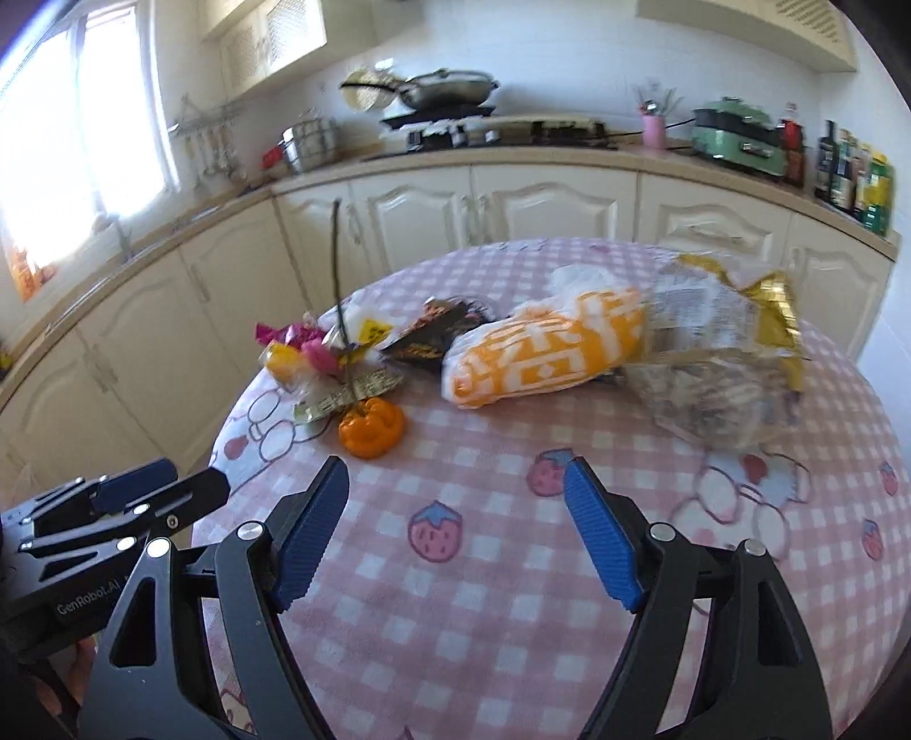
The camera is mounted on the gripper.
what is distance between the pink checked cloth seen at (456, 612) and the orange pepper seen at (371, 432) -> 0.109 m
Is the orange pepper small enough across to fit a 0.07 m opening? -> yes
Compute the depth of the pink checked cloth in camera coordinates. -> 0.123 m
